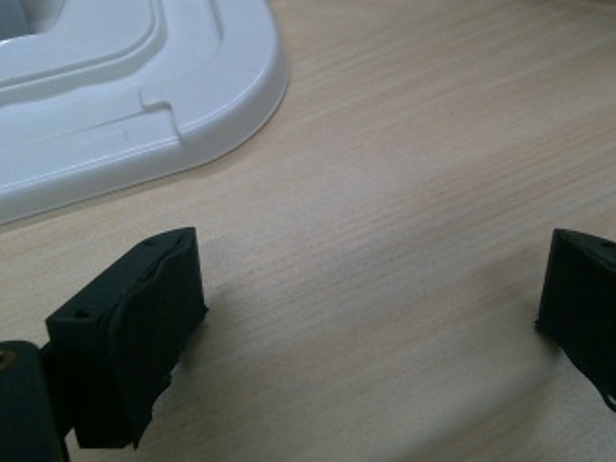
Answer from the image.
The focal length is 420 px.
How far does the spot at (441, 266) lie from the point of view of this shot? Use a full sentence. Measured from the camera, the spot at (441, 266) is 0.110 m away.
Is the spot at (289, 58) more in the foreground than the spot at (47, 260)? No
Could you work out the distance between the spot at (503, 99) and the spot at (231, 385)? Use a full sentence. The distance from the spot at (503, 99) to the spot at (231, 385) is 0.121 m.
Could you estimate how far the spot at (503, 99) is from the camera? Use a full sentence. The estimated depth of the spot at (503, 99) from the camera is 0.135 m.
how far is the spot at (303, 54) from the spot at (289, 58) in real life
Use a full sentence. In the real scene, the spot at (289, 58) and the spot at (303, 54) are separated by 0.005 m, point to point.
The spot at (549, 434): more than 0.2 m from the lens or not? No
